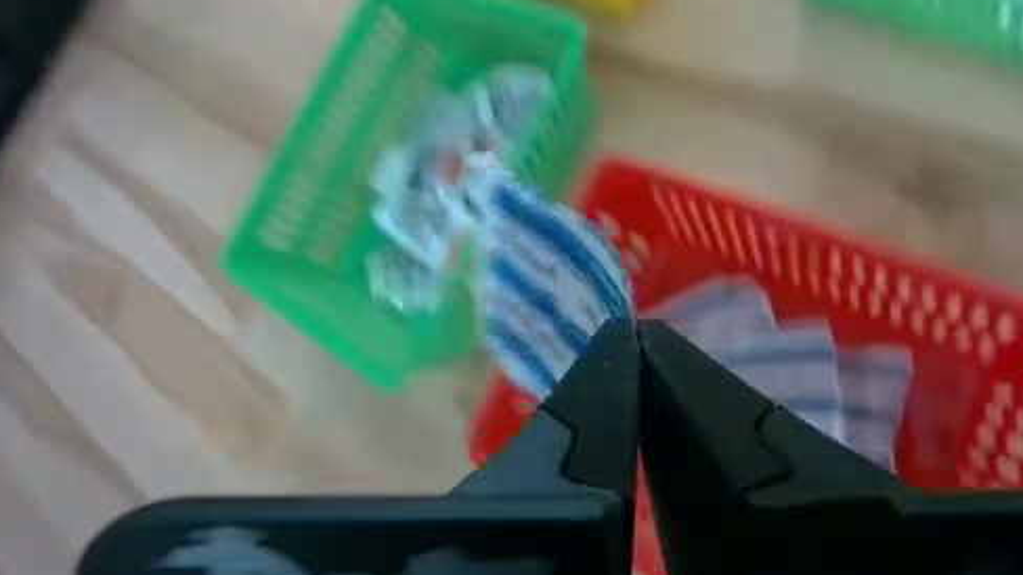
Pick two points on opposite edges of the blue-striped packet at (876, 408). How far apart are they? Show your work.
Actual size ≈ 1.9 cm
Endpoints: (843, 408), (904, 408)
Size in the image = 904 − 843 = 61 px
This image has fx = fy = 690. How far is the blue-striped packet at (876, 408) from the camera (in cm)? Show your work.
Distance = focal length × actual size / size in the image = 690 × 1.9 / 61 = 21.5 cm
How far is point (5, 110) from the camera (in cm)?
47.8
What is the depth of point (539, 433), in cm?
7.0
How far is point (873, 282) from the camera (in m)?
0.212
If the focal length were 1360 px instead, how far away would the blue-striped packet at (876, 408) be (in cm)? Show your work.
Distance = focal length × actual size / size in the image = 1360 × 1.9 / 61 = 42.4 cm
